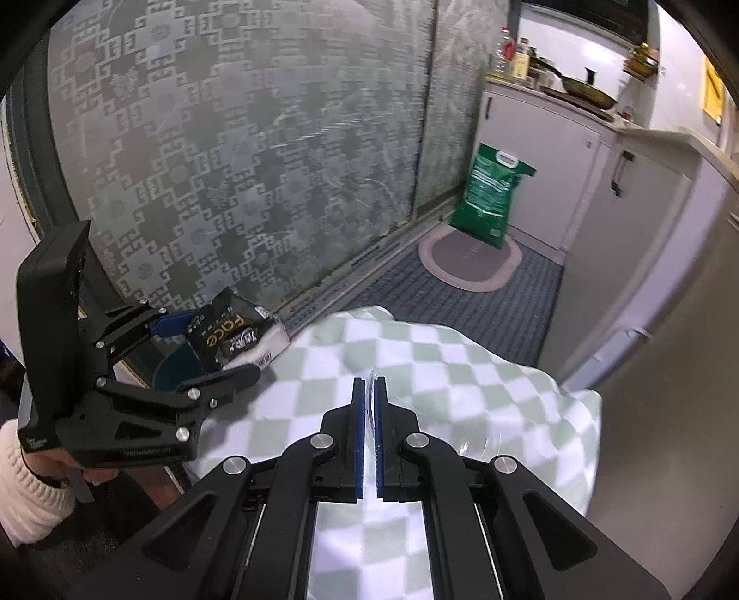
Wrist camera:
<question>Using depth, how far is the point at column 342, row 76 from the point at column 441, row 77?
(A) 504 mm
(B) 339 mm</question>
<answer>(A)</answer>
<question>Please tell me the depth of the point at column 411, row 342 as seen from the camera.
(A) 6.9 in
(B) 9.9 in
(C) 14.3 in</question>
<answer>(B)</answer>
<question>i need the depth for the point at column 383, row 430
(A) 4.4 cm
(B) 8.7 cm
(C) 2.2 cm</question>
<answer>(B)</answer>
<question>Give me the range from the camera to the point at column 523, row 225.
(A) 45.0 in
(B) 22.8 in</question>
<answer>(A)</answer>
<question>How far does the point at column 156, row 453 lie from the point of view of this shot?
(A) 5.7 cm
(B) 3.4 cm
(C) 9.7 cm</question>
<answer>(C)</answer>
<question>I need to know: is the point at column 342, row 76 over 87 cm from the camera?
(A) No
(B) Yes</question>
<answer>(A)</answer>
